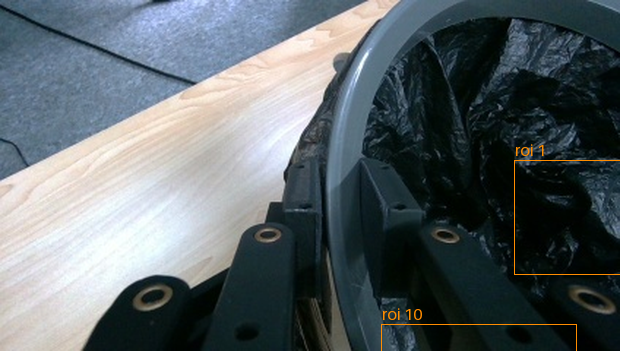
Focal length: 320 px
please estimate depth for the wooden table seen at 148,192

14.1 inches

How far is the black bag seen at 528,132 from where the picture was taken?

7.1 inches

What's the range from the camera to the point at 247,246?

2.7 inches

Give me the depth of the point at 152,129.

15.1 inches

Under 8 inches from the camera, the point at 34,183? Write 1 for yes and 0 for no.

0

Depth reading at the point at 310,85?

17.9 inches

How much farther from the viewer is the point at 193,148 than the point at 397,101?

9.5 inches

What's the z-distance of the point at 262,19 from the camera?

48.2 inches

